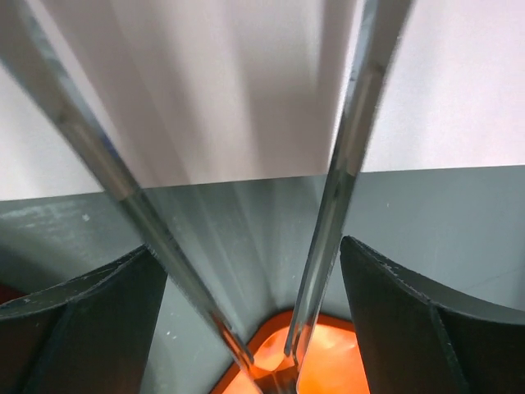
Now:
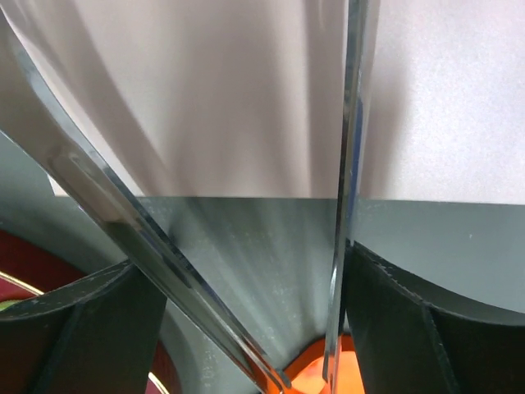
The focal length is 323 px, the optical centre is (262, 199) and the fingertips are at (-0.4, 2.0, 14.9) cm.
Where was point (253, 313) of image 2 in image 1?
[221, 294]
